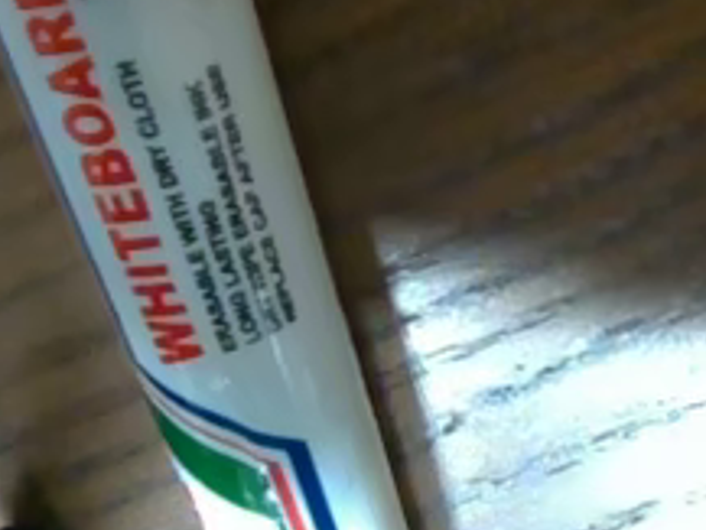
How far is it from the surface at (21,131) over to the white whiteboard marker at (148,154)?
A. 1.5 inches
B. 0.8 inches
B. 0.8 inches
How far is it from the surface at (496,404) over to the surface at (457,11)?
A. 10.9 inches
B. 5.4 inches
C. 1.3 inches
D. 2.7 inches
C. 1.3 inches
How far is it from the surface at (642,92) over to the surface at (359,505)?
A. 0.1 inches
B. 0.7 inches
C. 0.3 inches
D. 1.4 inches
D. 1.4 inches
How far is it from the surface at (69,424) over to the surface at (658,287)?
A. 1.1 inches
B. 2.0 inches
B. 2.0 inches
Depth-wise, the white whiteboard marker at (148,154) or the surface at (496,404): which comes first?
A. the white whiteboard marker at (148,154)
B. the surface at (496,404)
A. the white whiteboard marker at (148,154)
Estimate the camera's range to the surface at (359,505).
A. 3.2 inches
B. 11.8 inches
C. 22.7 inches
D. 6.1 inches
A. 3.2 inches
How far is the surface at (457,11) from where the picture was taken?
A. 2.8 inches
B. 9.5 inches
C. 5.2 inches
A. 2.8 inches
